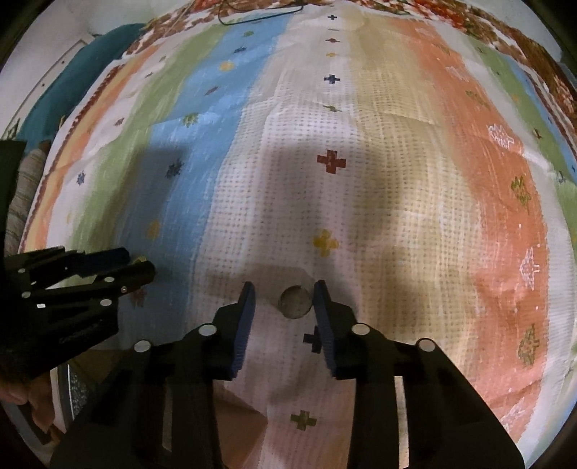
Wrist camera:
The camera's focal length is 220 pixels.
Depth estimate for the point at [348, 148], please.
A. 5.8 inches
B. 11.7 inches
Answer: A. 5.8 inches
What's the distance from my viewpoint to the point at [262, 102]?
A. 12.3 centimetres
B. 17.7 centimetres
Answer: B. 17.7 centimetres
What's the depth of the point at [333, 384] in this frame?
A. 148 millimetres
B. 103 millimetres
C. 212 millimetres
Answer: B. 103 millimetres
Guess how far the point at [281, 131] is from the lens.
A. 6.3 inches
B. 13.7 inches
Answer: A. 6.3 inches
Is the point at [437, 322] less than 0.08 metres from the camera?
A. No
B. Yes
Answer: A. No
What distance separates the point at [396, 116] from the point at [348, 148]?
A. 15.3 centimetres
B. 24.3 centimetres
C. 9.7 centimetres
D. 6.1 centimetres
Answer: D. 6.1 centimetres
